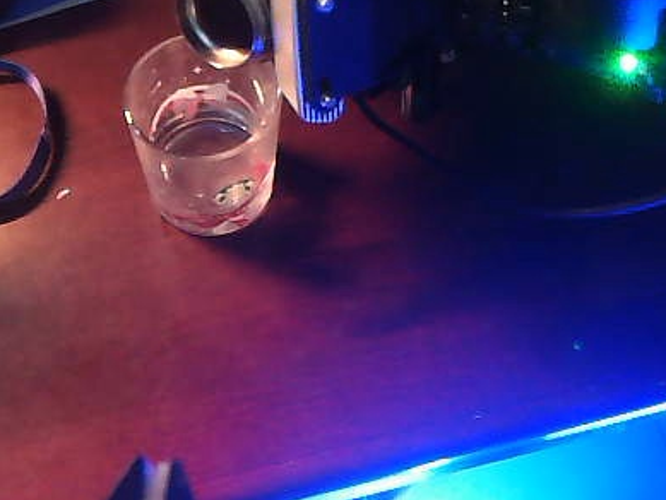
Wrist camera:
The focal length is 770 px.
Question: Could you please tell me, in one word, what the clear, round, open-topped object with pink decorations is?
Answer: Glass

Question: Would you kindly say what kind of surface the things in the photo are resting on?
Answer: A reddish-brown tabletop

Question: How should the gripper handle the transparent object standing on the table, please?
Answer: Grip it gently around its sides and keep it upright, as it may break or spill.

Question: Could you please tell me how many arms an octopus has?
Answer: Eight arms

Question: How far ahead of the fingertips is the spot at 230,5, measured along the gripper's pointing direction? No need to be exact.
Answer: 26 centimetres

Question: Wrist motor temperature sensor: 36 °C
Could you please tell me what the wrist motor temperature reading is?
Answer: 36 °C

